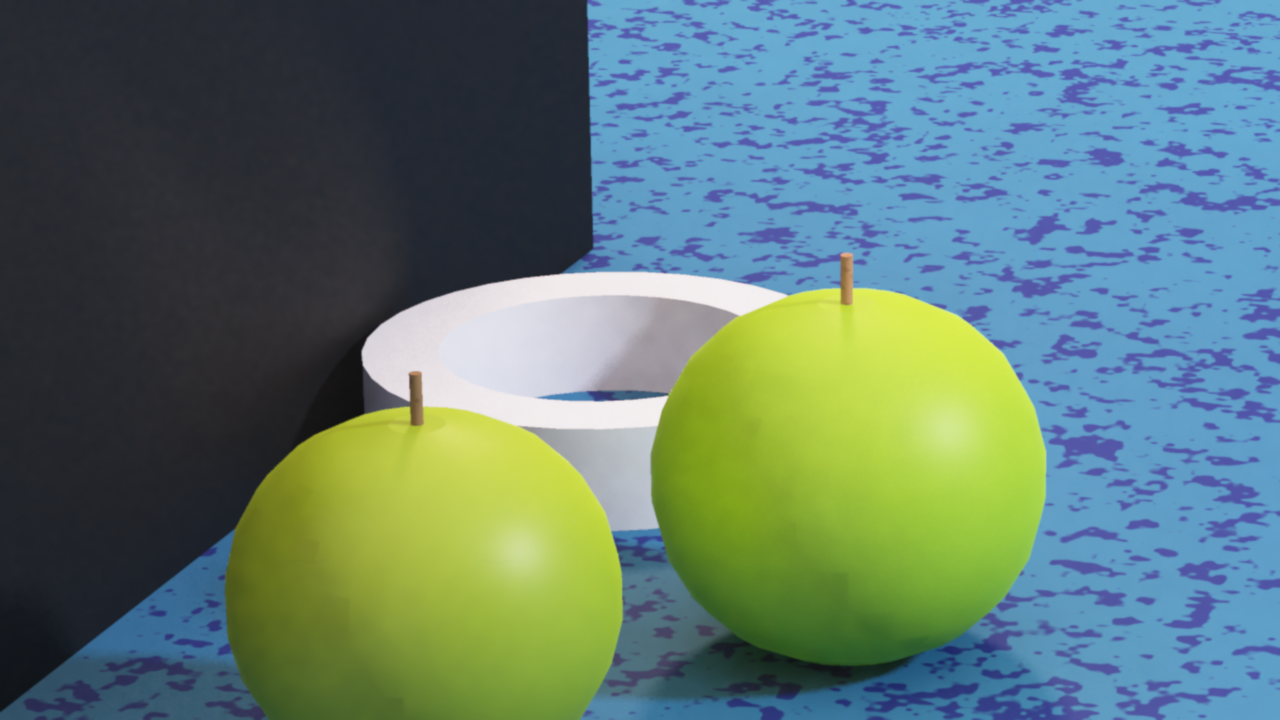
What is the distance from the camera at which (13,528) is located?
0.900 m

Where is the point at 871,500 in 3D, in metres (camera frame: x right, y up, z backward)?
(0.045, -0.027, -0.875)

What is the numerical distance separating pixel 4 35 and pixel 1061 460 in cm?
28.0

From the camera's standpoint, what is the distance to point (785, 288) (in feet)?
3.774

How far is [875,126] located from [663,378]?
234 millimetres

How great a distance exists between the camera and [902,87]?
132.8 cm

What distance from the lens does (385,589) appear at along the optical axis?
0.825 m

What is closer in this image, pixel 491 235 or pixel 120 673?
pixel 120 673

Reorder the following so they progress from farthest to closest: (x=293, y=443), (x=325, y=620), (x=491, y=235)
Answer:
(x=491, y=235)
(x=293, y=443)
(x=325, y=620)

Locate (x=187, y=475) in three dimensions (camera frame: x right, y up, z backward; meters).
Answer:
(-0.098, -0.025, -0.971)

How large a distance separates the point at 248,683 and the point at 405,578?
0.151 feet

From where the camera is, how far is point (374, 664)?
827 mm

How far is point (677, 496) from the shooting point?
0.895 m

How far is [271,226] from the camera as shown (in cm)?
99.9

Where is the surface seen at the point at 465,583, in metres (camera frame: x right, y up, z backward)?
(-0.032, -0.041, -0.826)

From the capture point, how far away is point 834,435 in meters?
0.876

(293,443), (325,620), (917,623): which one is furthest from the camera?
(293,443)

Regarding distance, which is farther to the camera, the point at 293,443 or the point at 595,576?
the point at 293,443

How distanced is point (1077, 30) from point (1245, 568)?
17.65 inches

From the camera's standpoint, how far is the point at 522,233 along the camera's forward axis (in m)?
1.138

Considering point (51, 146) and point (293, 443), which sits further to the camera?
point (293, 443)

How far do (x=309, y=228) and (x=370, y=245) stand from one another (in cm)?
3.5

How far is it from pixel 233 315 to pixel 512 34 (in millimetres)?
162
